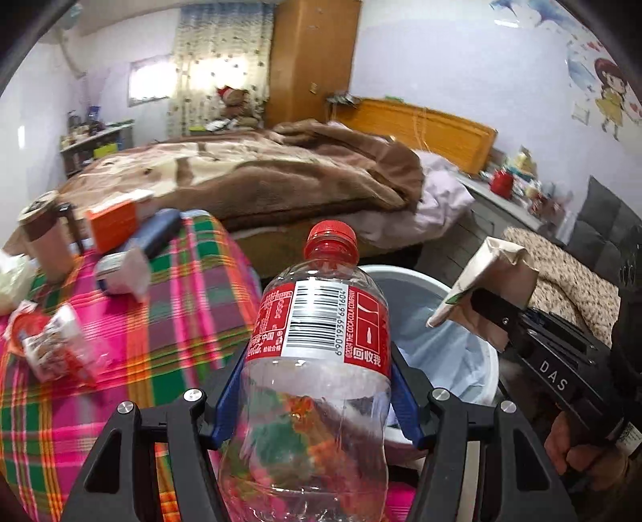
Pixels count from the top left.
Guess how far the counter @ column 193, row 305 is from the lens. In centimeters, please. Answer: 25cm
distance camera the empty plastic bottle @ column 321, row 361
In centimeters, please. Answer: 8cm
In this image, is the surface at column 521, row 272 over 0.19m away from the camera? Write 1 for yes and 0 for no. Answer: 0
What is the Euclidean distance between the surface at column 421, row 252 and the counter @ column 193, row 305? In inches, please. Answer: 36in
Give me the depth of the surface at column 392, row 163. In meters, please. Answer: 0.84m
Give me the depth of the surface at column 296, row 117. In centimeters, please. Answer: 168cm
